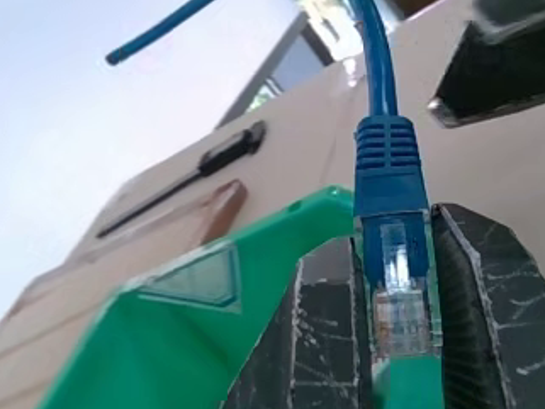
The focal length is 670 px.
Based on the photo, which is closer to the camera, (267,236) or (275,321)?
(275,321)

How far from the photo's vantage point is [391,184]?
0.318ft

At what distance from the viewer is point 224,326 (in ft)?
1.029

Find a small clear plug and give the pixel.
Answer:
[399, 296]

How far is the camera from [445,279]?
0.280ft

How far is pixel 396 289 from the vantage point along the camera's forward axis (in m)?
0.086

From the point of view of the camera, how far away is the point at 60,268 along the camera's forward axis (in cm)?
67.5

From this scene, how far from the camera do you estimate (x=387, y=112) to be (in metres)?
0.104

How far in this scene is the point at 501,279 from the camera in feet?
0.241

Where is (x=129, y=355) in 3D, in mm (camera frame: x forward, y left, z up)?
(326, 67, -72)

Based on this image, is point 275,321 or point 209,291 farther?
point 209,291

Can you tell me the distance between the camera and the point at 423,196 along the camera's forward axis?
9.4 centimetres

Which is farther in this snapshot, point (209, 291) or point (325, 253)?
point (209, 291)

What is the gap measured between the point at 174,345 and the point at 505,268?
0.271 meters

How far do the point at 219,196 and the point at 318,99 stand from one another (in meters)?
0.143

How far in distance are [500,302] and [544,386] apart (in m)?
0.012

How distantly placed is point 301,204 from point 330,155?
24.0cm

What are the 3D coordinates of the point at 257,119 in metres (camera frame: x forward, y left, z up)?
(0.710, 0.014, 0.089)
